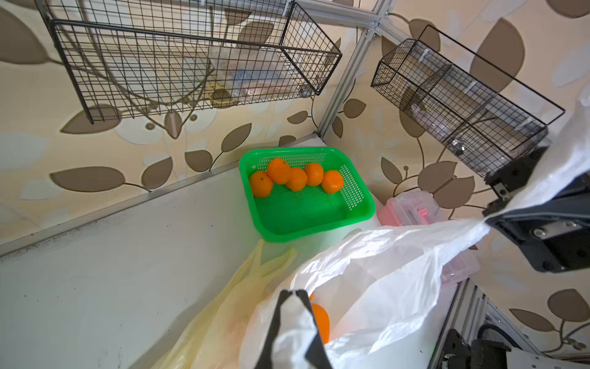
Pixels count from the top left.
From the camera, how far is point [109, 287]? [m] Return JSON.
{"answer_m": 0.394}

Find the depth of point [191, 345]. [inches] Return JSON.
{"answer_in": 15.0}

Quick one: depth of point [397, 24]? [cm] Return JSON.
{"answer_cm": 61.0}

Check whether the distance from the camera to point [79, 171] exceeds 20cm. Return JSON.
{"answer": true}

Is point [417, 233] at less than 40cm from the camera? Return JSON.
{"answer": true}

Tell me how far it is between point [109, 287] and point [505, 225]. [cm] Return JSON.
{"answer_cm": 60.7}

